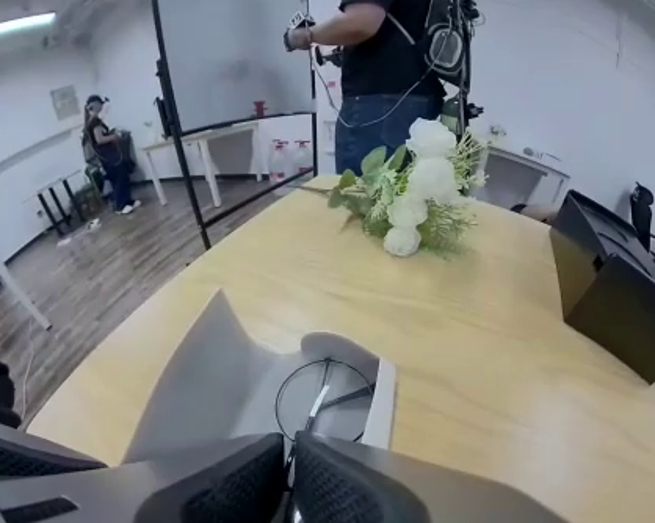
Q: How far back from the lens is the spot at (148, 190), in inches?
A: approximately 136.4in
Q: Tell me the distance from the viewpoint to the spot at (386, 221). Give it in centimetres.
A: approximately 27.2cm
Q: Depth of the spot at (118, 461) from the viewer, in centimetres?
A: approximately 8.0cm
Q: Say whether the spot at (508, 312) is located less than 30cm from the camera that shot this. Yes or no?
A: yes
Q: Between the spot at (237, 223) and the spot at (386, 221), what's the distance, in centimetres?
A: approximately 211.1cm
